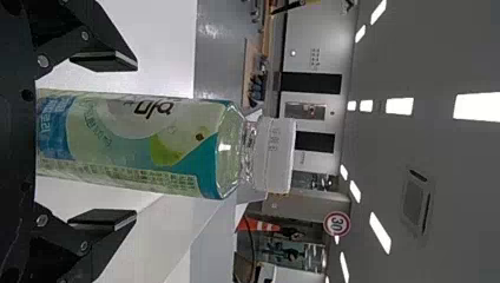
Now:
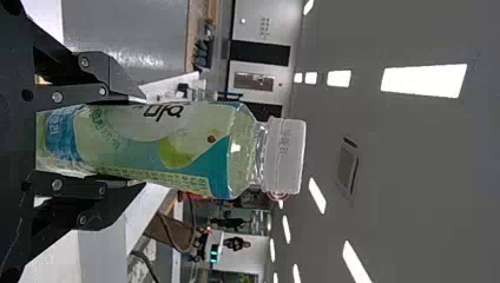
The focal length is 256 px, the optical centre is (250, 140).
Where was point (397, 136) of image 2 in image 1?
[480, 169]
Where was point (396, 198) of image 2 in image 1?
[487, 244]
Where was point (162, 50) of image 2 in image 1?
[222, 86]
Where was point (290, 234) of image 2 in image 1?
[348, 273]
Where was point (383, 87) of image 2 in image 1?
[457, 115]
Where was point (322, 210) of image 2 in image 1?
[387, 249]
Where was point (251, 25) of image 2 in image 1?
[301, 56]
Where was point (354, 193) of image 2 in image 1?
[427, 233]
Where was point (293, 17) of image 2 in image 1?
[343, 46]
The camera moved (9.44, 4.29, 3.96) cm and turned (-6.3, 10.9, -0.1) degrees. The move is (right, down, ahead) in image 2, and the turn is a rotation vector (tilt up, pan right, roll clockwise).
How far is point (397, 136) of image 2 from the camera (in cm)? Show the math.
Same point in image 1: (480, 169)
Lens distortion: small
With the camera's turn undone = (480, 169) rotated by (6.3, -10.9, 0.1) degrees = (403, 139)
Disparity in x = 403 - 397 = 6 px, too small to triangulate
Estimated depth ≈ 280.4 cm
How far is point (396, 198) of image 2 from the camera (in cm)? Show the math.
Same point in image 1: (487, 244)
Lens distortion: small
With the camera's turn undone = (487, 244) rotated by (6.3, -10.9, 0.1) degrees = (403, 201)
Disparity in x = 403 - 396 = 7 px, too small to triangulate
Estimated depth ≈ 269.4 cm
